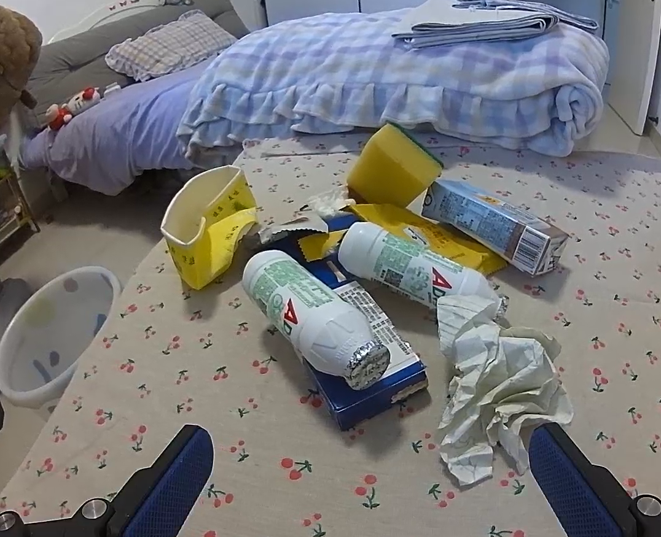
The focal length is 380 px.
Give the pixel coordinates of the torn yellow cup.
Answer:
(207,226)

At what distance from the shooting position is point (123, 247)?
1042 mm

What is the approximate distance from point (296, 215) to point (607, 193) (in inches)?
14.54

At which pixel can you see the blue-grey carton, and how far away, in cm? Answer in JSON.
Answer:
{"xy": [493, 226], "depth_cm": 26.7}

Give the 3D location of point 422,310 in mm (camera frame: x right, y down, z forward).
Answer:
(66, 29, 262)

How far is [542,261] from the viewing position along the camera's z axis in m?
0.244

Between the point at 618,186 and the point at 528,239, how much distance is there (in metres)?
0.273

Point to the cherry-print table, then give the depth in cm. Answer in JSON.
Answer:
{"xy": [646, 330], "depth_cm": 21.0}

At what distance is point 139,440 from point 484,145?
1.629ft

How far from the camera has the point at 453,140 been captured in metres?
0.462

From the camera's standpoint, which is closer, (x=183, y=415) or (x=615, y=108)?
(x=183, y=415)

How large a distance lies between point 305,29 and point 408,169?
1.476 feet

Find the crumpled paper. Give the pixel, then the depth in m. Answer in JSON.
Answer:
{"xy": [500, 378], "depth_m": 0.171}

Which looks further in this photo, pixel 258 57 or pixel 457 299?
pixel 258 57

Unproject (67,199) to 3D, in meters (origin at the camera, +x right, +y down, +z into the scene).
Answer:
(-1.353, -0.401, 1.582)

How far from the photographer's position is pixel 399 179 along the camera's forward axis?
293 millimetres

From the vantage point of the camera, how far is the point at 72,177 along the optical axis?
3.771 feet

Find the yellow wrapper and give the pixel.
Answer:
(432, 237)

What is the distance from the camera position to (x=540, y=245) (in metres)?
0.239

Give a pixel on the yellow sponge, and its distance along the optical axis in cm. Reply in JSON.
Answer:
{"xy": [395, 167], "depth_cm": 28.6}

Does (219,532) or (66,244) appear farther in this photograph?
(66,244)

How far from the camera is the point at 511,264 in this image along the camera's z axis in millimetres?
288

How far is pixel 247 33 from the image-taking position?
2062 mm
